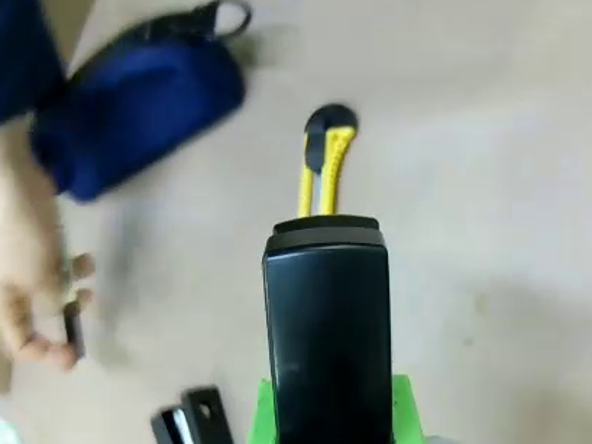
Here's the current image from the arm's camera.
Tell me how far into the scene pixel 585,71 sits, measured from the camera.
27.4 centimetres.
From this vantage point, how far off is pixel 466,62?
31.3 centimetres.
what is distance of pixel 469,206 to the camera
29.8 centimetres.
